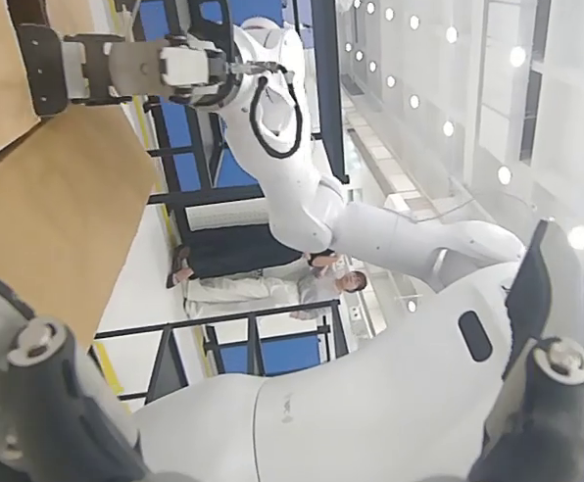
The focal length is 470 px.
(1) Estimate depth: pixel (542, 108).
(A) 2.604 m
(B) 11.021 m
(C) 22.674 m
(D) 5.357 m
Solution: D
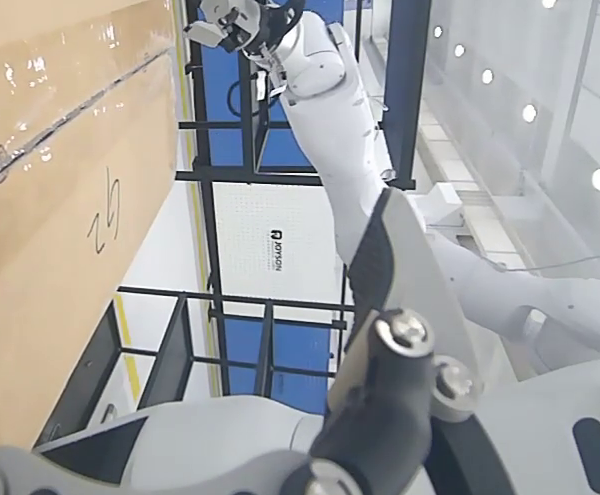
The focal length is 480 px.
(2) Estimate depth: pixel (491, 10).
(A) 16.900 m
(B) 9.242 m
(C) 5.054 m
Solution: C
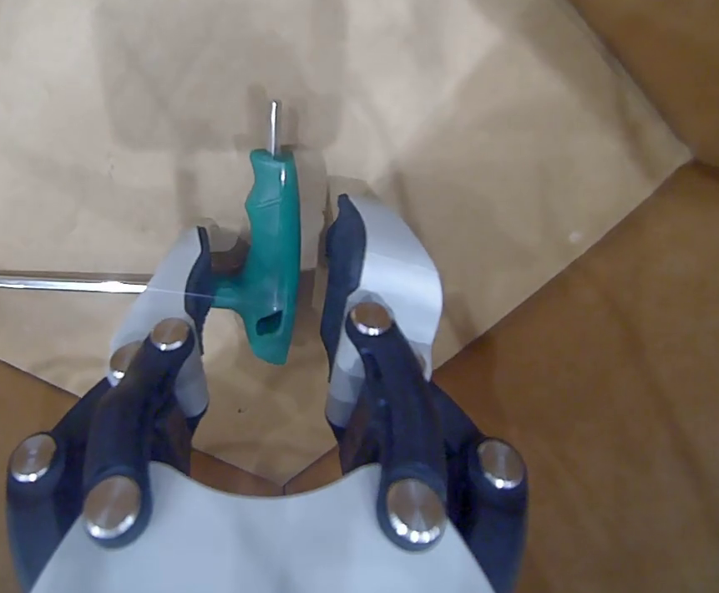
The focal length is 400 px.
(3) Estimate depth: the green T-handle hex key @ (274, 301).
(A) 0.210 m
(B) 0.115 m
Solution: B
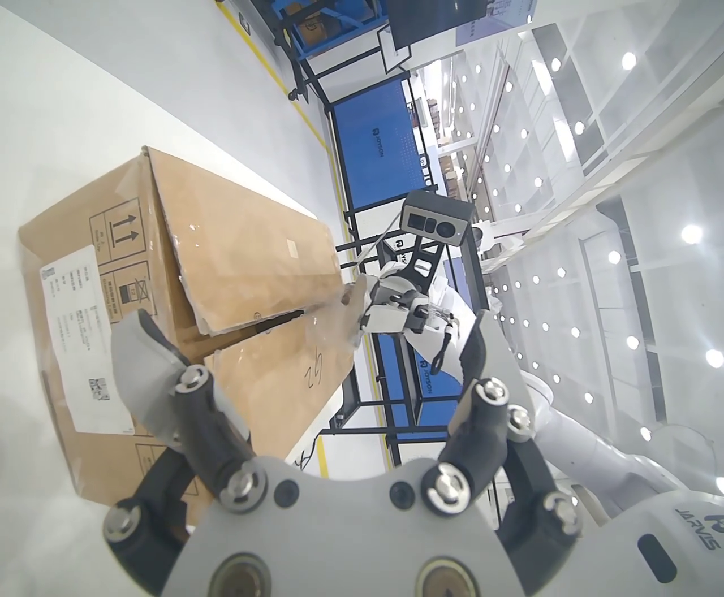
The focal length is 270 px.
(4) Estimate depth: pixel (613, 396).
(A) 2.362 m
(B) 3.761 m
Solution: B
